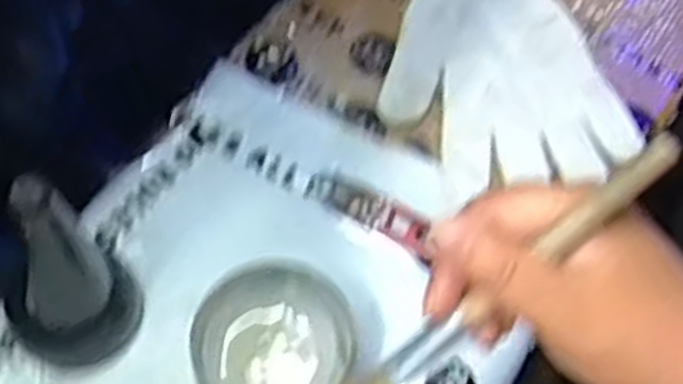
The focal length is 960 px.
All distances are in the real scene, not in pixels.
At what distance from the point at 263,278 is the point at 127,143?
0.246 meters

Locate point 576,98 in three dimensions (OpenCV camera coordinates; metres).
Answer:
(0.149, -0.060, 0.607)

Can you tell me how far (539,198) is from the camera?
1.117ft

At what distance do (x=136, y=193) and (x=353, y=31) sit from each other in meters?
0.178

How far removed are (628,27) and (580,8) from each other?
3.8cm

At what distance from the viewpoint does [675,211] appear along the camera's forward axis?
823 millimetres

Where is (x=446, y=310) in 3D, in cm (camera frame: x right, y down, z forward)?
(3.8, 4.2, 34.1)

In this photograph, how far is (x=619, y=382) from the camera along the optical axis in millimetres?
325

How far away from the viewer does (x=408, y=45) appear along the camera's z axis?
24.37 inches

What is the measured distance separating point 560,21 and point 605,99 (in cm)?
6.1

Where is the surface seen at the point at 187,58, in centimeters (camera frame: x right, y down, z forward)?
(-11.2, -9.7, 70.0)

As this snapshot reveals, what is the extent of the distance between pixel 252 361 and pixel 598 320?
0.214 metres

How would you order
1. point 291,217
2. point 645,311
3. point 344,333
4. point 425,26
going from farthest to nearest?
point 425,26 > point 291,217 > point 344,333 > point 645,311

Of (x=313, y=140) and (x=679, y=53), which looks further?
(x=679, y=53)

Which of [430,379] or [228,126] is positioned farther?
[228,126]

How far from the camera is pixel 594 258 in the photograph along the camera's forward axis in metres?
0.328

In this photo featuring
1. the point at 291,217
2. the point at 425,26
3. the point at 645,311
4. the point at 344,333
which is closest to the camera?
the point at 645,311

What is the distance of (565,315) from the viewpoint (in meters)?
0.324

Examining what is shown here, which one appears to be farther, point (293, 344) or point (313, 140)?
point (313, 140)

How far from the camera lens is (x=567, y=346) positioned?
32.5 centimetres

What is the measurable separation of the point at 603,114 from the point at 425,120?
11.4cm

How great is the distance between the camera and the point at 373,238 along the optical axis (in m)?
0.553

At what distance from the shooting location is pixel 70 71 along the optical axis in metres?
0.618
